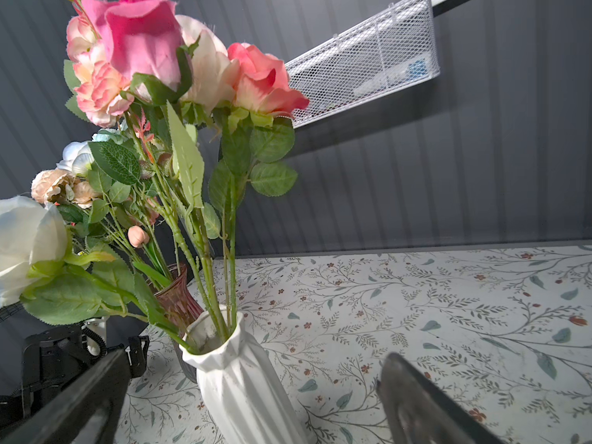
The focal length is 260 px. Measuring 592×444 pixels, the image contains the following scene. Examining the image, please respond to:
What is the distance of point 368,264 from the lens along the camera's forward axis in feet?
2.182

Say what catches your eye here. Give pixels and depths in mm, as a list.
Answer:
- pale blue-white rose [17,250]: 154 mm
- white ribbed vase [245,393]: 244 mm

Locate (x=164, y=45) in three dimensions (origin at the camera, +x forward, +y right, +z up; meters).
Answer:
(0.152, -0.083, 0.105)

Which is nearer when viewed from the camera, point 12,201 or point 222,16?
point 12,201

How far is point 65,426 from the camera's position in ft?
0.177

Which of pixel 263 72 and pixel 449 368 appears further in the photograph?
pixel 449 368

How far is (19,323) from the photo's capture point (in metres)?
0.514

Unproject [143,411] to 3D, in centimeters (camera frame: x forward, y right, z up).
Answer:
(48.1, -30.6, -35.8)

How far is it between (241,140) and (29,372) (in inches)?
15.90

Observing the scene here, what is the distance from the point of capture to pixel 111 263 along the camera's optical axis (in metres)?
0.215

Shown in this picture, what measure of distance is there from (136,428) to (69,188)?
442mm

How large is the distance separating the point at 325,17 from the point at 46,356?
71.9 cm

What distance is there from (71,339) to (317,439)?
1.228 ft

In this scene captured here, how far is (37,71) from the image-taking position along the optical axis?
577 mm

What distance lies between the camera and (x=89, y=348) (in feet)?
1.247

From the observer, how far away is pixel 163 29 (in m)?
0.150

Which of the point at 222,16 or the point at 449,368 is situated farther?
the point at 222,16

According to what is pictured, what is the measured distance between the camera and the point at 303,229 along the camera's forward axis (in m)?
0.810
